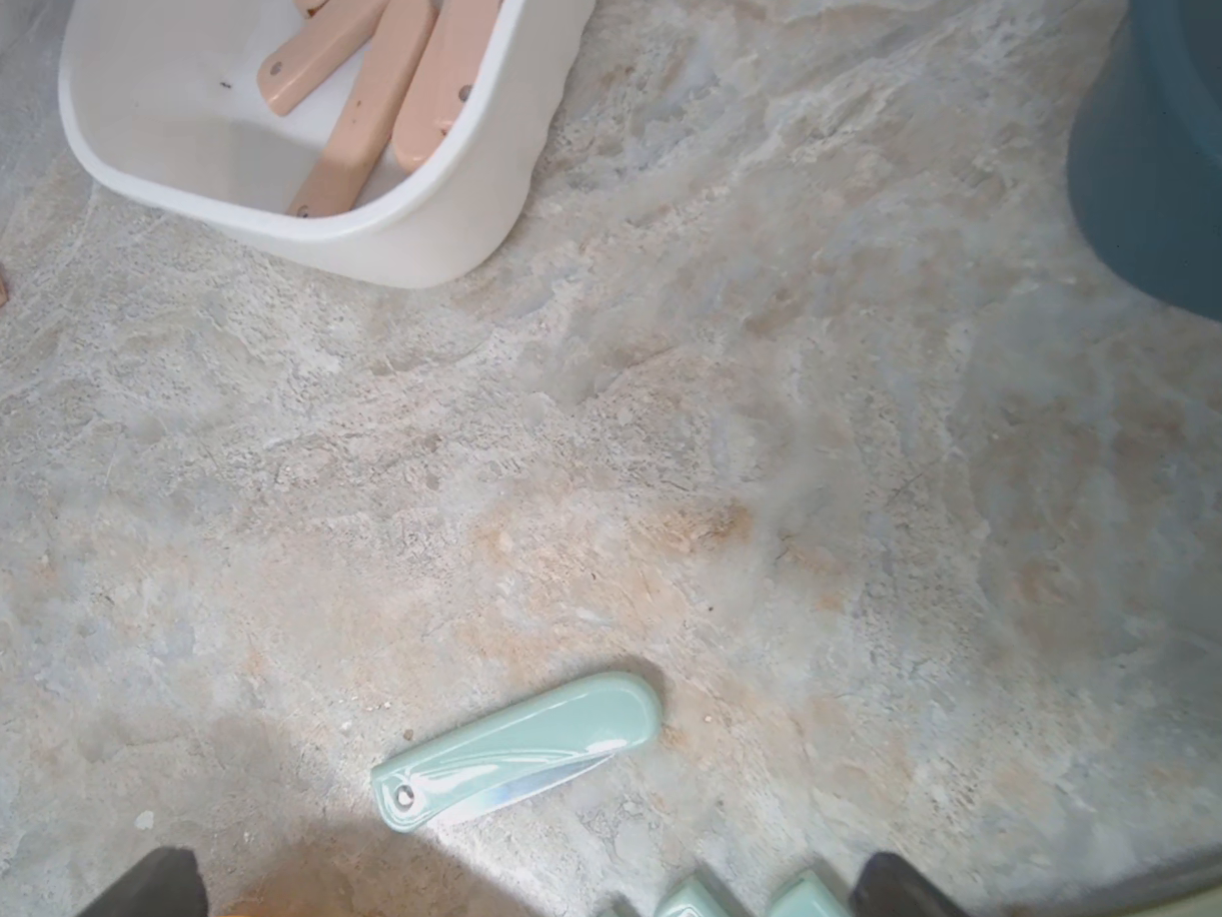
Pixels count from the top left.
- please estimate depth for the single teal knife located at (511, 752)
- Roughly 21.4 centimetres from the viewpoint.
